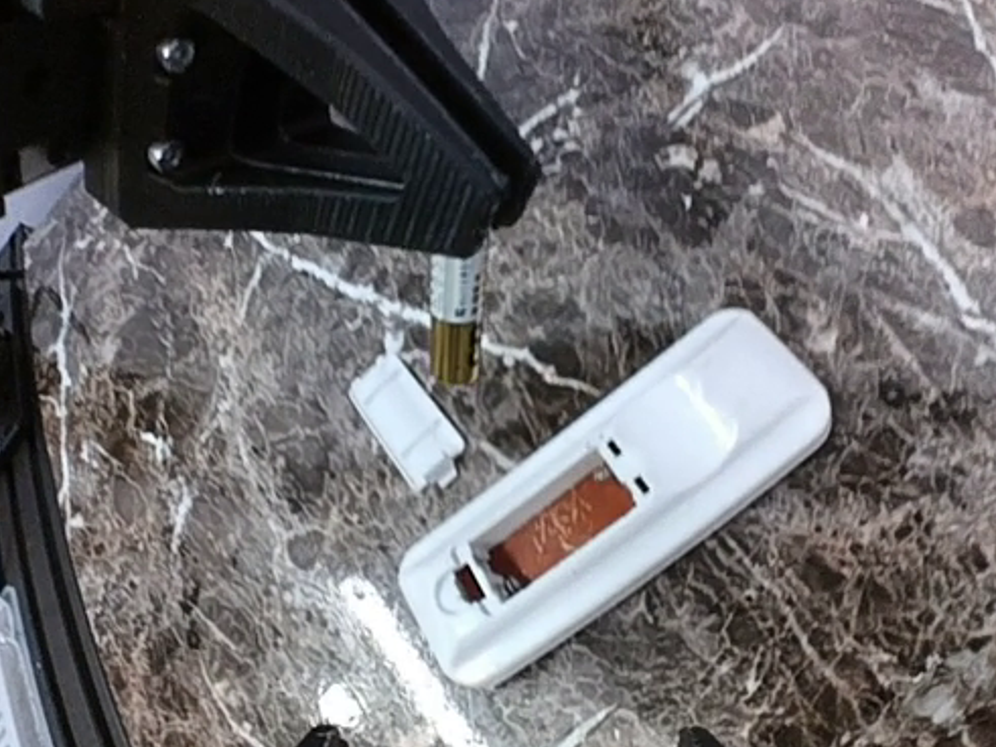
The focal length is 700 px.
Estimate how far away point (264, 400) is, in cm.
28.6
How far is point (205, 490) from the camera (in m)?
0.281
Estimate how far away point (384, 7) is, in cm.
10.8
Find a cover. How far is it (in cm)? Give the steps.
Position in the image: (406, 423)
Edge pixels: (380, 446), (434, 403)
Size in the image = √((434 − 380)² + (446 − 403)²) = 69 px
Physical size ≈ 2.5 cm
Distance from the camera = focal length × physical size ÷ size in the image = 700 × 2.5 ÷ 69 = 25.4 cm
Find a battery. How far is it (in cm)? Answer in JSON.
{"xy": [457, 317], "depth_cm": 12.6}
